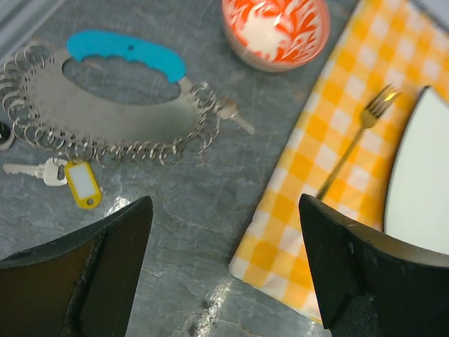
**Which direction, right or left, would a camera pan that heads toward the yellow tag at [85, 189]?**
left

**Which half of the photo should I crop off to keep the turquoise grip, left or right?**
right

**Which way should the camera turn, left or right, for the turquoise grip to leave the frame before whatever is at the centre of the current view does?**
right

